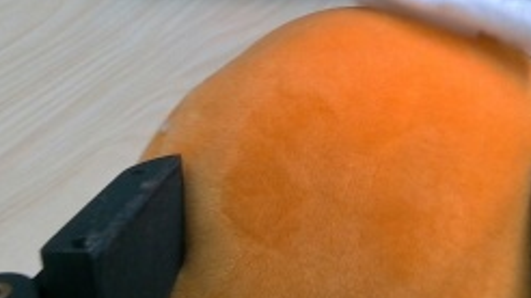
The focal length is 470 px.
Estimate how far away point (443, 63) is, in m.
0.088
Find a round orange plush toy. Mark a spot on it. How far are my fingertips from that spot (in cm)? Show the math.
Where the fingertips would meet: pixel (357, 178), depth ≈ 11.2 cm
Round orange plush toy: pixel (361, 139), depth ≈ 8.4 cm
Forward = object depth − fingertip depth = 8.4 − 11.2 = -2.8 cm
Right of the fingertips ≈ -0.2 cm
Down from the fingertips ≈ -0.9 cm
Total distance = √(forward² + right² + down²) = √((-2.8)² + (-0.2)² + (-0.9)²) = 2.9 cm
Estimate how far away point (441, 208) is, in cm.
8.1
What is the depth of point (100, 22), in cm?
27.7
